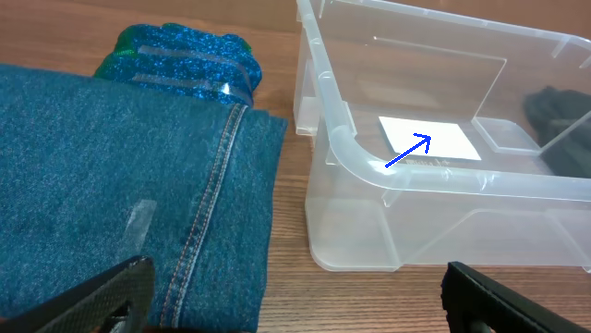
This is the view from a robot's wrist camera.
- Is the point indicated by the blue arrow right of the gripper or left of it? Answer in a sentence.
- It's right for the point indicated by the blue arrow.
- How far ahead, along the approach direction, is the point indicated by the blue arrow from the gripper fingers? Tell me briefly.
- About 0.304m.
